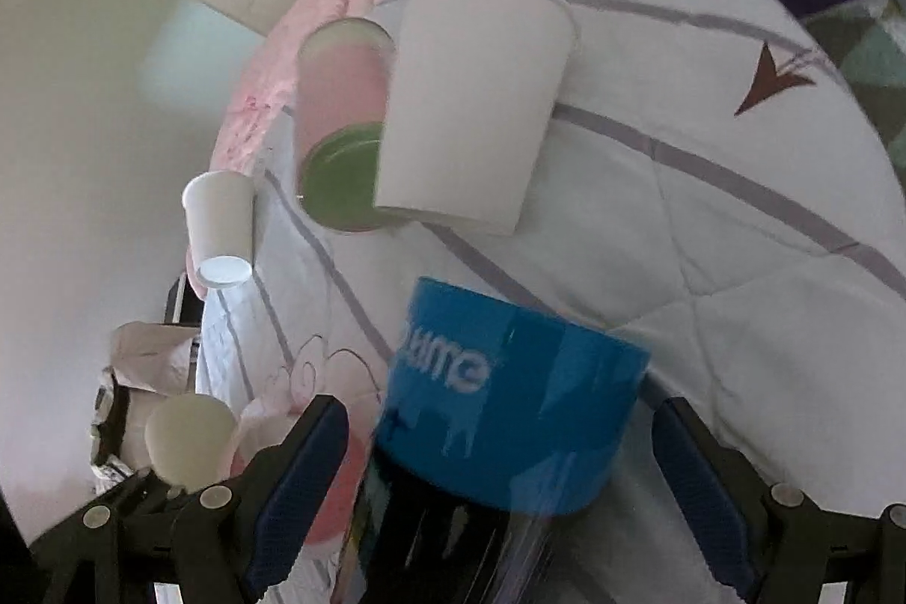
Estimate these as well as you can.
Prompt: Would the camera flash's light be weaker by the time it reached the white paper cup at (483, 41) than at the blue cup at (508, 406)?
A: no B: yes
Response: B: yes

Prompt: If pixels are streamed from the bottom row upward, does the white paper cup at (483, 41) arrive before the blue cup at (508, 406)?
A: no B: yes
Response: A: no

